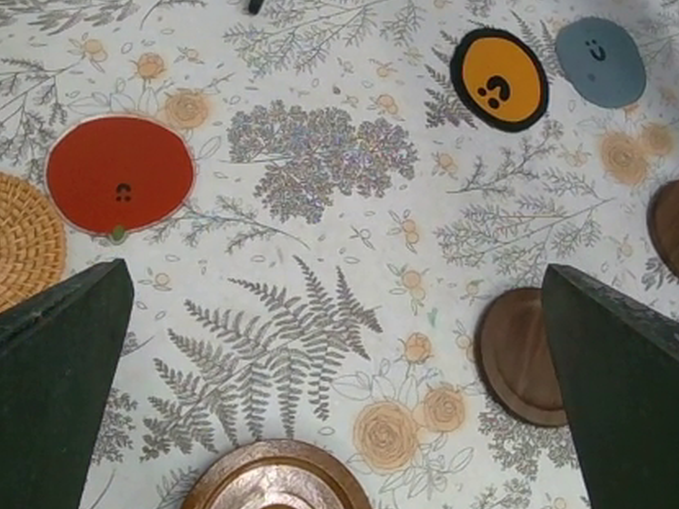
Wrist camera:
width of the red coaster at column 121, row 167, in centimetres? No need to be exact. Write numbers in words.
=> Nine centimetres
Is the grey-blue coaster at column 598, row 51 nearer the camera than the red coaster at column 121, row 167, or is it the reverse?
=> The red coaster
